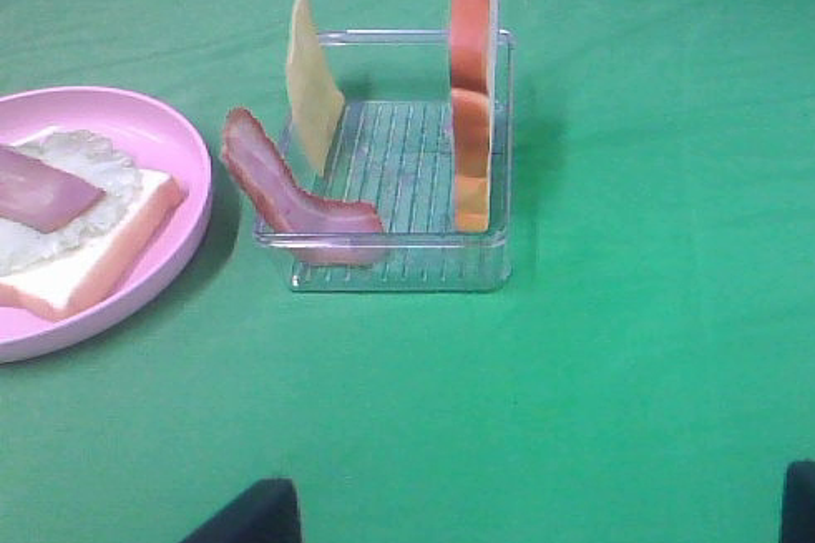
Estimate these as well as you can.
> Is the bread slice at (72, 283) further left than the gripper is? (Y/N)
Y
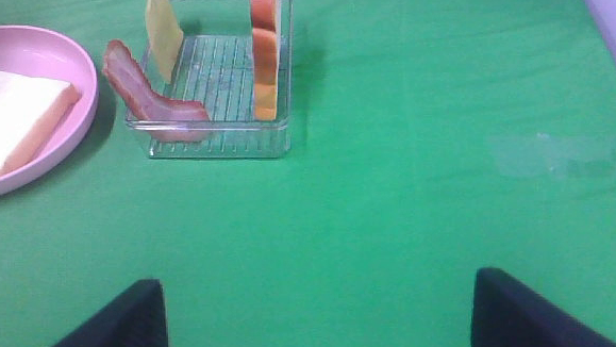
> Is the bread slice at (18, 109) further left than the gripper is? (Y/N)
Y
